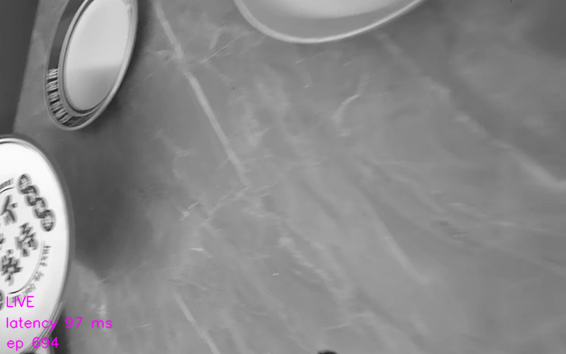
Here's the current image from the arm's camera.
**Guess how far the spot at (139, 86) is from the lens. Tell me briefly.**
404 millimetres.

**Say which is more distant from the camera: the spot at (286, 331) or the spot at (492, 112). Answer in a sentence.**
The more distant is the spot at (286, 331).

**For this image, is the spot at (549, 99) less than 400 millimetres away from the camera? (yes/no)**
yes

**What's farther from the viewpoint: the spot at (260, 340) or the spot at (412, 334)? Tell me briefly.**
Looks like the spot at (260, 340).

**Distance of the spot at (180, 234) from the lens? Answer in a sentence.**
The spot at (180, 234) sits about 346 millimetres away.

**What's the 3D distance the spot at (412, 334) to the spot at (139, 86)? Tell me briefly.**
~324 millimetres

